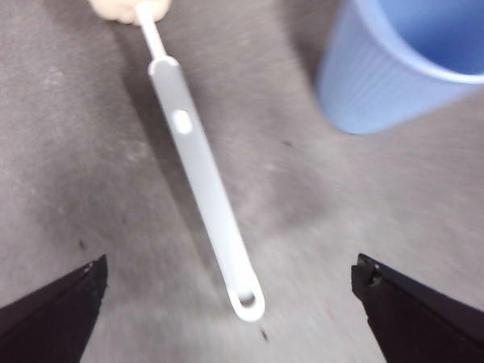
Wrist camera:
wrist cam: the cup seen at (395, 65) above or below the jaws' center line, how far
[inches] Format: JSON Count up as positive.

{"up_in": 2.7}

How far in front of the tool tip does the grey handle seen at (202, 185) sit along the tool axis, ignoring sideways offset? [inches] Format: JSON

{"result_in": 3.6}

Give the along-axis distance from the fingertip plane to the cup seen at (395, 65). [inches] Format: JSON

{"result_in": 1.8}

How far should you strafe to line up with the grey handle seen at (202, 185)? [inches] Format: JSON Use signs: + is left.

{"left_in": 0.7}

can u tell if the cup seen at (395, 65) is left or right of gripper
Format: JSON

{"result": "right"}

